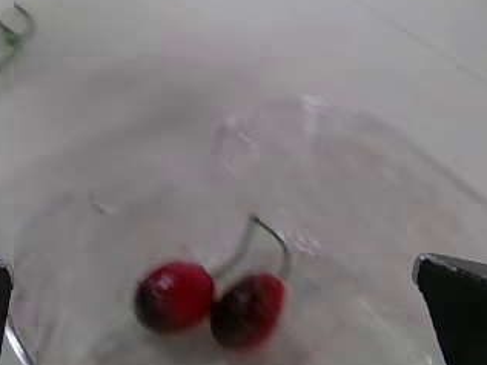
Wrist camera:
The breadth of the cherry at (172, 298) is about 3.0cm.
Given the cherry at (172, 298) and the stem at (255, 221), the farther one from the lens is the stem.
